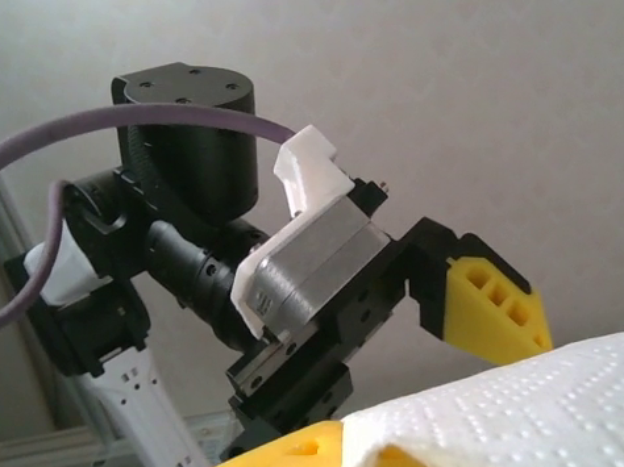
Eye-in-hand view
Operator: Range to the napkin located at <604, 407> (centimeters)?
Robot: 6.3 centimeters or so.
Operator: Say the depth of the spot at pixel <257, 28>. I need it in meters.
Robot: The camera is 0.642 meters from the spot at pixel <257, 28>.
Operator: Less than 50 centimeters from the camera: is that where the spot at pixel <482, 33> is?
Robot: No.
